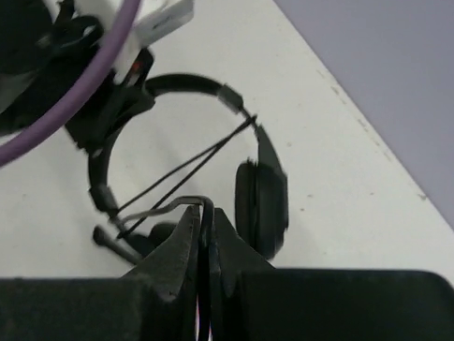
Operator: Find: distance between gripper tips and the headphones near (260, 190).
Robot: approximately 15.8 cm
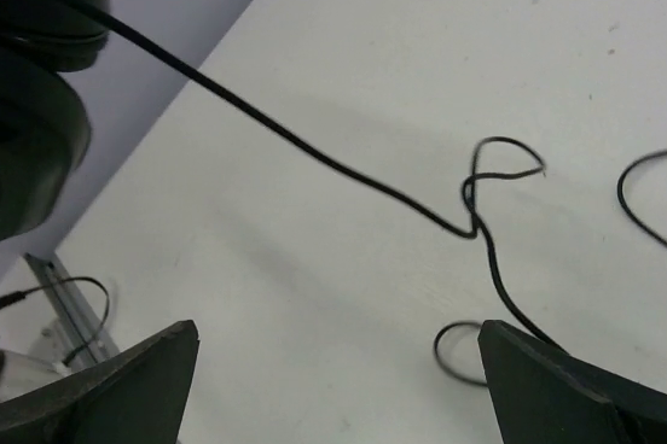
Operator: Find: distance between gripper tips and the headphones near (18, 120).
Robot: approximately 10.8 cm
